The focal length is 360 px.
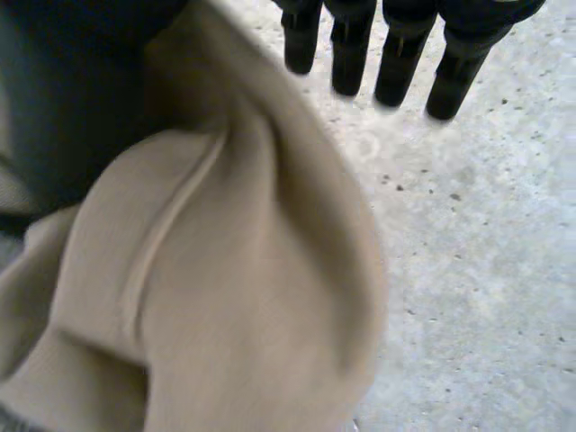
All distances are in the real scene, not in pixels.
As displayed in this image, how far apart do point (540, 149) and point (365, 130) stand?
0.229m

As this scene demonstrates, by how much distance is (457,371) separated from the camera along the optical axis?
47.0 centimetres

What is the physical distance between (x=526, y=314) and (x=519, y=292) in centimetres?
3.0

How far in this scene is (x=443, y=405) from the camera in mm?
471

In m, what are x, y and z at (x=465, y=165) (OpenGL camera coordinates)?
(0.244, 0.065, -0.477)

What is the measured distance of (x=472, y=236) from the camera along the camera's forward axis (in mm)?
473

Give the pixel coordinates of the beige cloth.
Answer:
(226,271)

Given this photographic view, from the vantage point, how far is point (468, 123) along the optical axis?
0.478m

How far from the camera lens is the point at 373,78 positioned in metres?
0.497

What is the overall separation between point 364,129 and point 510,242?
246 mm

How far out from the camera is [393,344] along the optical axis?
1.585ft

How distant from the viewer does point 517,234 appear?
46.5 centimetres

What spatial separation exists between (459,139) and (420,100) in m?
0.076

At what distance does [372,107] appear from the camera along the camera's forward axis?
0.497 metres

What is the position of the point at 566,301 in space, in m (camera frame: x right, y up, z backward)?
(0.364, -0.115, -0.454)
